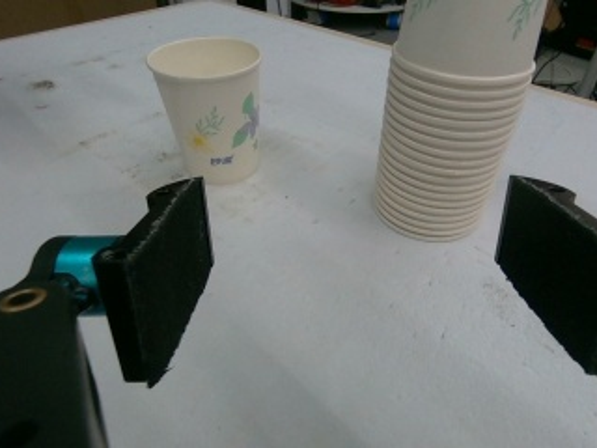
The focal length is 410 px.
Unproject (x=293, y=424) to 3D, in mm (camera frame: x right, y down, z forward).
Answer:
(-2, 81, 164)

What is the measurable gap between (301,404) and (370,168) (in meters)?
0.18

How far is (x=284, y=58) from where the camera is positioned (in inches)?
19.00

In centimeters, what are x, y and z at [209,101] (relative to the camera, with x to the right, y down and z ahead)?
(-5.1, -7.2, 24.0)

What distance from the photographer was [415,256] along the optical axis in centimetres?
23.2

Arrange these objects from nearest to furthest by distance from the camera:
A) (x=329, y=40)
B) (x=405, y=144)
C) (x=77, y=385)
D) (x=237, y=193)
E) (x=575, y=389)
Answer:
(x=77, y=385) < (x=575, y=389) < (x=405, y=144) < (x=237, y=193) < (x=329, y=40)

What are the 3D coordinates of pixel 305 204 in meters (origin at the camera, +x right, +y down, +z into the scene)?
(0.005, -0.013, 0.270)

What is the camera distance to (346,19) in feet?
9.27

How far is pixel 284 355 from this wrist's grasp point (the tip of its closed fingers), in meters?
0.10

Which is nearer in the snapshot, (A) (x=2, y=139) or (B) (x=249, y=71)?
(B) (x=249, y=71)

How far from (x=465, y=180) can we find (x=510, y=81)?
0.177ft

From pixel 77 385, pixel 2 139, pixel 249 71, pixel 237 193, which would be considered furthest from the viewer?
pixel 2 139

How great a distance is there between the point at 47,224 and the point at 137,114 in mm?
150

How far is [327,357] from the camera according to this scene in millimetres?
186

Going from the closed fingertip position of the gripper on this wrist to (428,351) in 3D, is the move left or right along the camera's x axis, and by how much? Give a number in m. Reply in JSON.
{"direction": "right", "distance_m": 0.045}

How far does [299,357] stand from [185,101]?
0.16 meters

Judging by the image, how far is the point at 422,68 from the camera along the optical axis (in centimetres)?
18.8

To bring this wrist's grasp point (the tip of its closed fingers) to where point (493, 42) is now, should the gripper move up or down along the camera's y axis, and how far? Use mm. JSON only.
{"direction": "up", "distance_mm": 85}

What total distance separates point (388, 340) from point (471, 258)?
3.07 inches

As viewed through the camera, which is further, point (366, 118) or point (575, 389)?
point (366, 118)

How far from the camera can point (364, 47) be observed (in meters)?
0.51

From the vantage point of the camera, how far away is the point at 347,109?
379 millimetres

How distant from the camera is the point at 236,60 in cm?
28.0

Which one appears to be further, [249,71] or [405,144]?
[249,71]

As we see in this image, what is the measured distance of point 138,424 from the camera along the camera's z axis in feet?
0.54

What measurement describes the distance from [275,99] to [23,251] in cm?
24.6

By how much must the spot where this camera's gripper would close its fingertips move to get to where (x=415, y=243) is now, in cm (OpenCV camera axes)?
(5.5, 0.5, 12.9)
